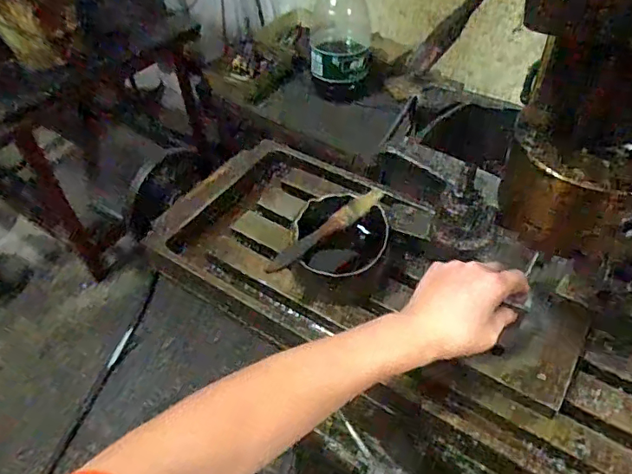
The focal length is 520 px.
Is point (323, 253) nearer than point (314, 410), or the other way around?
point (314, 410)

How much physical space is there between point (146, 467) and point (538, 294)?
0.385 m

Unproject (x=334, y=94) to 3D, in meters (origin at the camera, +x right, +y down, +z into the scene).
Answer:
(0.057, -0.443, 1.588)

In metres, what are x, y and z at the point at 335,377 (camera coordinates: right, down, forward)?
(0.013, 0.096, 0.354)

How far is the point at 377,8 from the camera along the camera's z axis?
5.865 ft

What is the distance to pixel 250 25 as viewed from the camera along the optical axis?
2.181 meters

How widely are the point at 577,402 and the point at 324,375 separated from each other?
0.257m

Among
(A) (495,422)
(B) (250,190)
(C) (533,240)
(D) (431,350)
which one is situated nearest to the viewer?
(D) (431,350)

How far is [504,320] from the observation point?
45.2 centimetres

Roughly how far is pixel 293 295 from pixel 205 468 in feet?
0.940

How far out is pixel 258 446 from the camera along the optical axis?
0.314m

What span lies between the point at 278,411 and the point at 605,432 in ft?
1.002

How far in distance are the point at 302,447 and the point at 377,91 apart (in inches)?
48.44

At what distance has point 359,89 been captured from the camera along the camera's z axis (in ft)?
5.218

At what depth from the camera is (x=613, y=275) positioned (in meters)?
0.481

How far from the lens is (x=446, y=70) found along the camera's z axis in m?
1.820

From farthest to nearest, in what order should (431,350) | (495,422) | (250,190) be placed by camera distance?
(250,190) → (495,422) → (431,350)

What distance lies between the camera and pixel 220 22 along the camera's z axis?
2132 mm

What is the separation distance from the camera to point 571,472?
42.7 centimetres

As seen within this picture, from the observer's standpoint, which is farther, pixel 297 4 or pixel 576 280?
pixel 297 4

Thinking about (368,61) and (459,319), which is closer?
(459,319)

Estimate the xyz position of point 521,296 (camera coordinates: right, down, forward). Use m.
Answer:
(0.180, 0.052, 0.449)

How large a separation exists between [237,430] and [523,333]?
31.0 centimetres
